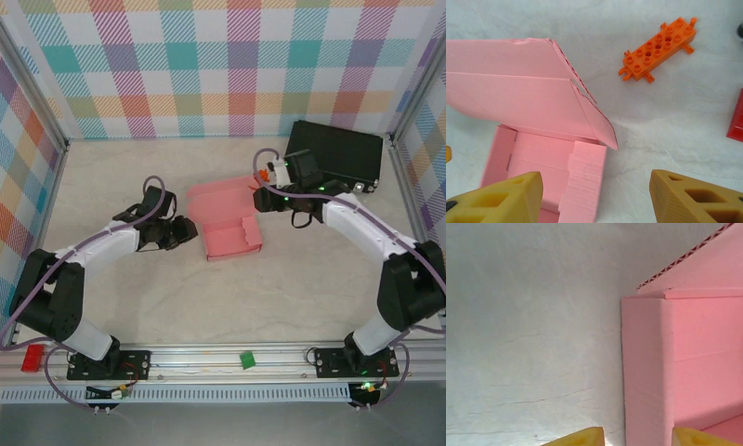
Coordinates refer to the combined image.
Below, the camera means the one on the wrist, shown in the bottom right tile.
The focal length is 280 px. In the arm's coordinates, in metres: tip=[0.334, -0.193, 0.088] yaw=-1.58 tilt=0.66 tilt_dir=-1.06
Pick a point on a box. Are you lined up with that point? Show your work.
Box: at (647, 379)
Where the gripper would land if lowered vertically: (565, 387)
Error right in the picture ≈ 0.034 m
Error up in the picture ≈ 0.005 m
Picture right, in the arm's axes = (cos(yaw), sin(yaw)) = (cos(-1.58), sin(-1.58)) = (-0.009, -1.000)
Picture up, in the arm's axes = (-sin(yaw), cos(yaw)) = (1.000, -0.009)
Move = error right × picture right + error up × picture up = 0.034 × (-0.009, -1.000) + 0.005 × (1.000, -0.009) = (0.005, -0.034) m
Goal = tip + move = (0.334, -0.193) + (0.005, -0.034) = (0.339, -0.227) m
Length of the move = √(0.005² + (-0.034)²) = 0.034 m
Lined up (within 0.02 m)? 0.034 ≥ 0.02, so no
